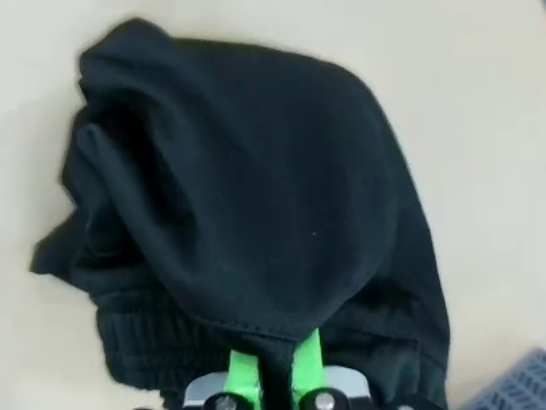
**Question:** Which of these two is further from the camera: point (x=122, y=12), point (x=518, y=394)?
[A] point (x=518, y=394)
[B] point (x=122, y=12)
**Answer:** A

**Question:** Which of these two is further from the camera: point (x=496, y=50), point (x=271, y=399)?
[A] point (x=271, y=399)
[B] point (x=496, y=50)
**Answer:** B

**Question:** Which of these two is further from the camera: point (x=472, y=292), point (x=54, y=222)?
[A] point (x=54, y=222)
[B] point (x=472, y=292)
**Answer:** B

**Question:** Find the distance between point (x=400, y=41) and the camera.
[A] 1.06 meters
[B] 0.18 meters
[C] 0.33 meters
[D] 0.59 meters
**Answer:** C

